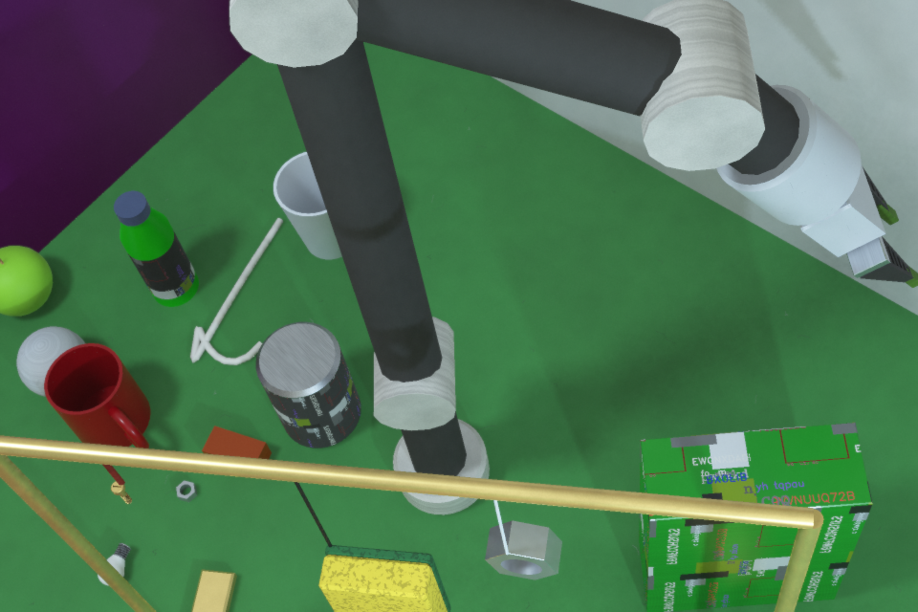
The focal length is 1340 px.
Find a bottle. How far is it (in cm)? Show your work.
Position in the image: (155, 251)
Edges: (132, 261), (175, 236)
Span in the image = sqrt((175 - 132)^2 + (261 - 236)^2) = 50 px
Physical span: about 4.6 cm
Distance = focal length * physical span / span in the image = 1340 * 4.6 / 50 = 123.3 cm
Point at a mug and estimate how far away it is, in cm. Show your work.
Position in the image: (89, 387)
Edges: (69, 425), (134, 381)
Span in the image = sqrt((134 - 69)^2 + (425 - 381)^2) = 78 px
Physical span: about 6.8 cm
Distance = focal length * physical span / span in the image = 1340 * 6.8 / 78 = 116.8 cm
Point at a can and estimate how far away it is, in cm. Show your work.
Position in the image: (309, 384)
Edges: (272, 404), (346, 366)
Span in the image = sqrt((346 - 272)^2 + (404 - 366)^2) = 83 px
Physical span: about 7.1 cm
Distance = focal length * physical span / span in the image = 1340 * 7.1 / 83 = 114.6 cm
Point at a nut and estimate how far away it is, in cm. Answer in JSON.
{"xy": [184, 487], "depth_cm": 121.2}
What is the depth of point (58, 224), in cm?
159.8
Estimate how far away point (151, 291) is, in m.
1.30
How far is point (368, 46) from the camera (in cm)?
146.4
